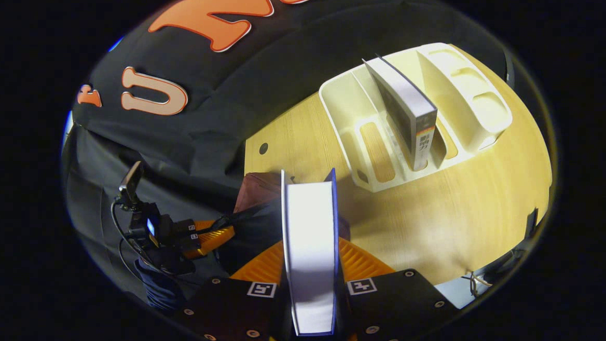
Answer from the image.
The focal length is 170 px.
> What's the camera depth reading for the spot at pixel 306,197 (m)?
0.111 meters
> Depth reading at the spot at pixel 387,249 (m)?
0.314 meters
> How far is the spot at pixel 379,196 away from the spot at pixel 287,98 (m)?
0.469 meters
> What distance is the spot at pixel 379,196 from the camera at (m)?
0.365 meters
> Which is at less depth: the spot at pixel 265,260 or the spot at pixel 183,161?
the spot at pixel 265,260
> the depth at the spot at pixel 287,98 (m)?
0.543 meters
